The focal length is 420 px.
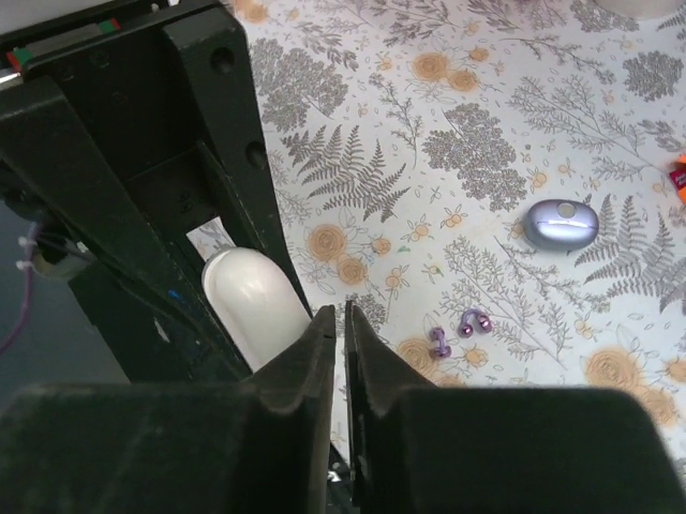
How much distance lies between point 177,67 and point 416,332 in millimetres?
324

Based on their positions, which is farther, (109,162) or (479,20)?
(479,20)

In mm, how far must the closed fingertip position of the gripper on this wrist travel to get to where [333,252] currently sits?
287

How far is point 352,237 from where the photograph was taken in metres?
0.437

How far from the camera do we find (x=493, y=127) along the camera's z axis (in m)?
0.448

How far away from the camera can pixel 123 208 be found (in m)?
0.130

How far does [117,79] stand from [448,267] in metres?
0.342

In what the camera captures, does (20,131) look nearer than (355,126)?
Yes

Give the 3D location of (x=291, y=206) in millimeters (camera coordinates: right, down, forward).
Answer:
(-57, -60, 456)

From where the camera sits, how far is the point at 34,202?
1.219ft

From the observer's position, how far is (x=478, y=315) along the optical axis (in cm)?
38.8

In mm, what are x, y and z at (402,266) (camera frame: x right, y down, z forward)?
(59, 4, 421)

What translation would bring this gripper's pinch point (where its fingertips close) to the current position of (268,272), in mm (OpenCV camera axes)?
(-24, -15, -6)

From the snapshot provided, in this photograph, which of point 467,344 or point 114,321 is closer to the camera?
point 467,344

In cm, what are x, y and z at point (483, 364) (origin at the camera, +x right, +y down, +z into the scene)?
(12.9, 9.5, 38.5)

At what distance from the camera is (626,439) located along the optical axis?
1.29 inches

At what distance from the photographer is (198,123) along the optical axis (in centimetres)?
14.1

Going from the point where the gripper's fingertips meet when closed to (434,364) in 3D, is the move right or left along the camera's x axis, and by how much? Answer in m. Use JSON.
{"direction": "right", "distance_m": 0.086}

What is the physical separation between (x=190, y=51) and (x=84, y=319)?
0.431 meters

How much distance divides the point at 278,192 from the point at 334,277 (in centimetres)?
11.8

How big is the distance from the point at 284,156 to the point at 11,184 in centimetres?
25.2

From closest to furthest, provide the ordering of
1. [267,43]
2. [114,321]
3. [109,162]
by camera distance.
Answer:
[109,162] < [114,321] < [267,43]

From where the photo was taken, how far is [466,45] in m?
0.480

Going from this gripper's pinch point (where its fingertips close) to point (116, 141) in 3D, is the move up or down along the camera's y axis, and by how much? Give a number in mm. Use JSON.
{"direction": "up", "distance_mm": 59}

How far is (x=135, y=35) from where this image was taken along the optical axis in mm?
118

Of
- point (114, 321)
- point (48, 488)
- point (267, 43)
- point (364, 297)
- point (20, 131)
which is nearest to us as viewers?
point (48, 488)
